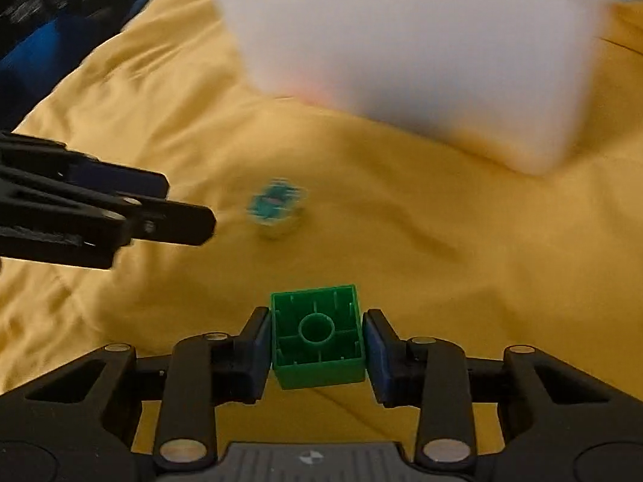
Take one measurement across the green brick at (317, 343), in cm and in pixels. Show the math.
True size ≈ 2.9 cm
Edges: (312, 289), (322, 386)
Size in pixels = √((322 - 312)² + (386 - 289)²) = 98 px
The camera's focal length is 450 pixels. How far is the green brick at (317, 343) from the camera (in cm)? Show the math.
Distance from the camera = focal length × true size / size in pixels = 450 × 2.9 / 98 = 13.3 cm
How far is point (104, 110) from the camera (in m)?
0.360
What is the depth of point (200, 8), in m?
0.436
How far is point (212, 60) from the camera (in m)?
0.366
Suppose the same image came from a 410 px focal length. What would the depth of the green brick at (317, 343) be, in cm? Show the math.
Distance from the camera = focal length × true size / size in pixels = 410 × 2.9 / 98 = 12.1 cm
